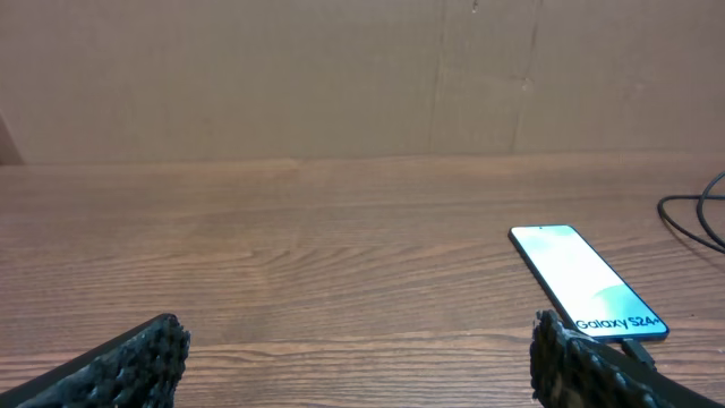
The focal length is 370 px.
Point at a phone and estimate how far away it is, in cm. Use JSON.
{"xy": [600, 306], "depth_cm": 31.8}
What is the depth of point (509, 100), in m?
0.599
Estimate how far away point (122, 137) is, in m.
0.590
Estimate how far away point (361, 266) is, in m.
0.377
